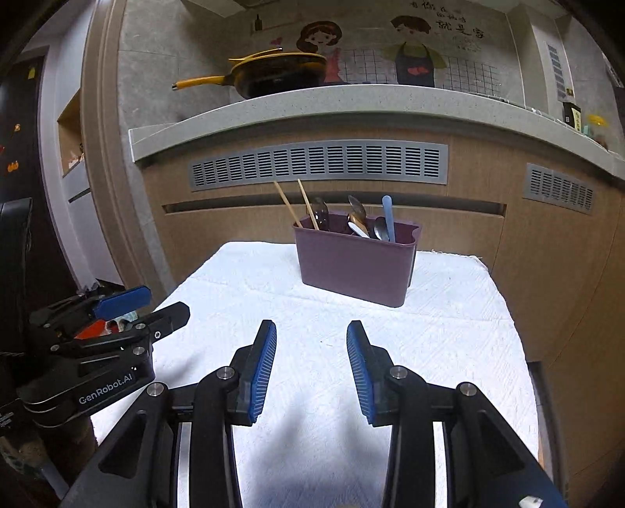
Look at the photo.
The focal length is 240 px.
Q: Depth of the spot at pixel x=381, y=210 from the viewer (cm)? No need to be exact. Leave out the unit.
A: 46
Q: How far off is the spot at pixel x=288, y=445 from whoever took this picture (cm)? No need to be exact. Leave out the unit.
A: 18
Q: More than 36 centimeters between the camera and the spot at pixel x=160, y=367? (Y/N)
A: N.
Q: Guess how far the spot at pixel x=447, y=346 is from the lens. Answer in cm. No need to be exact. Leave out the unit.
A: 26
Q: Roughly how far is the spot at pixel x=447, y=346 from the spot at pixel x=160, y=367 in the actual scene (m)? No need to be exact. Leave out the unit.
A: 0.37
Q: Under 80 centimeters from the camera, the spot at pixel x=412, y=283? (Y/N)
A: Y.
